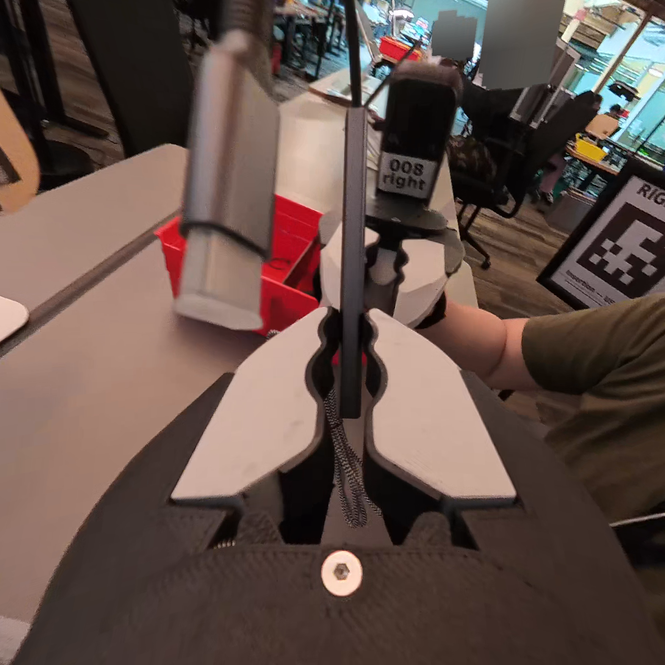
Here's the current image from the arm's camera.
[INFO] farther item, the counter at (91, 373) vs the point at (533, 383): point at (533, 383)
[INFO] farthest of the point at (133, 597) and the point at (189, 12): point at (189, 12)
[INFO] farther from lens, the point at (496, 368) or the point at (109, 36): point at (109, 36)
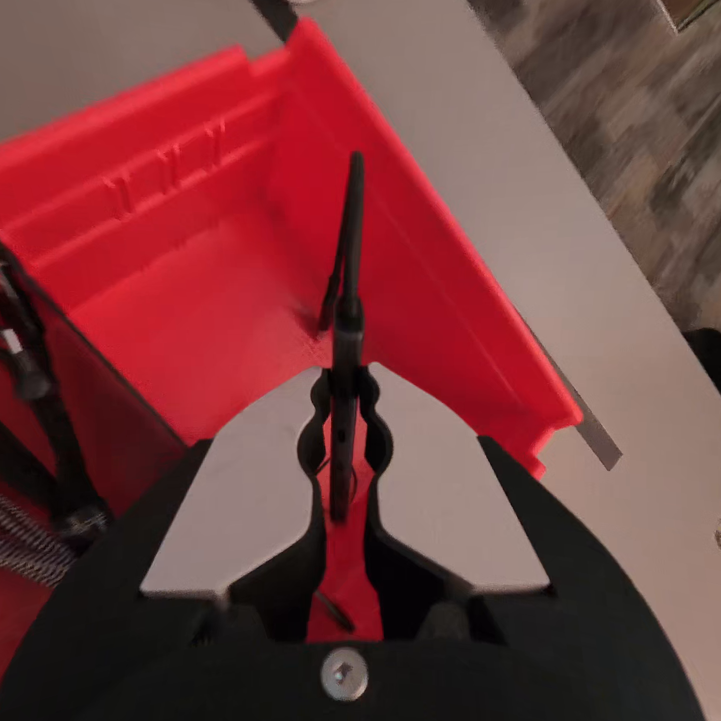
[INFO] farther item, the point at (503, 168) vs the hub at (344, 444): point at (503, 168)
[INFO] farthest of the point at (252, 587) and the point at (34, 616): point at (34, 616)
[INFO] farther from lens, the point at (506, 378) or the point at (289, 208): point at (289, 208)
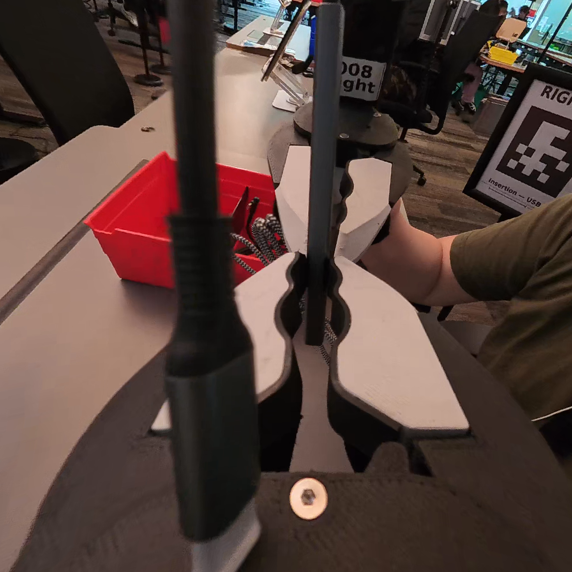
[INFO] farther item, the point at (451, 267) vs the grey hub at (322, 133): point at (451, 267)
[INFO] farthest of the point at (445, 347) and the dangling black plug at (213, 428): point at (445, 347)
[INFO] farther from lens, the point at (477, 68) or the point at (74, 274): point at (477, 68)
